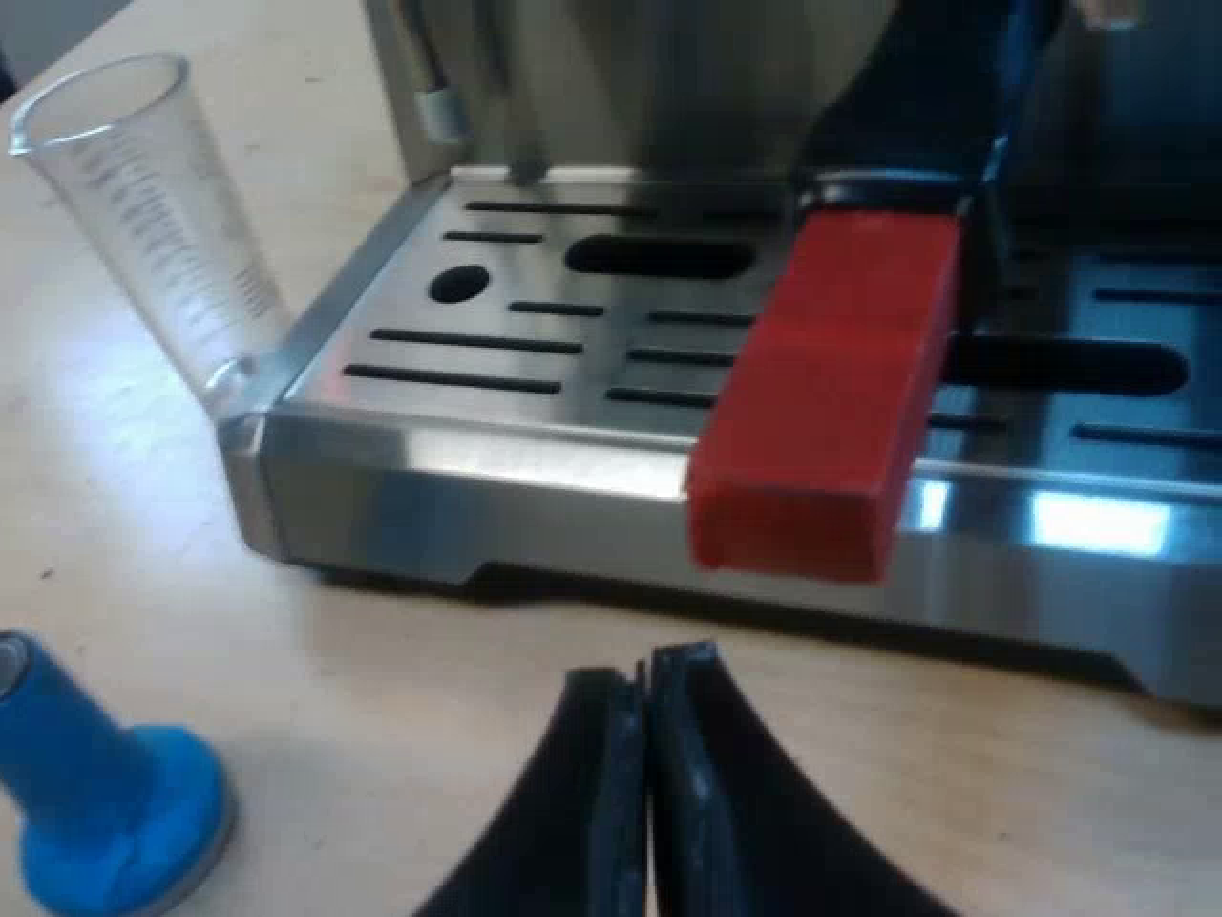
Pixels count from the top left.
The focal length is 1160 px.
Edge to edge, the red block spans 0.021 m.
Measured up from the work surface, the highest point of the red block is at 0.159 m.
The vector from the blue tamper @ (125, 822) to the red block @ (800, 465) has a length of 0.220 m.
